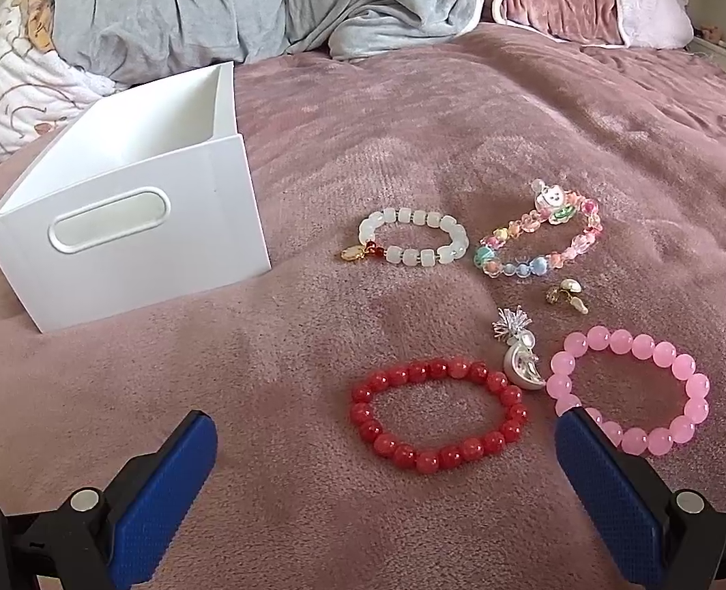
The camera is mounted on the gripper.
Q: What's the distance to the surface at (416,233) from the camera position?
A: ~0.270 m
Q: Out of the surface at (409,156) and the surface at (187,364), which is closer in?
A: The surface at (187,364)
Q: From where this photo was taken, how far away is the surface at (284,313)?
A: ~0.232 m
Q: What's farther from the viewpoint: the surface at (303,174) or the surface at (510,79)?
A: The surface at (510,79)
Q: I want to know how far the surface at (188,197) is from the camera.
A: ~0.227 m
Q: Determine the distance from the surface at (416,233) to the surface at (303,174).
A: ~0.130 m
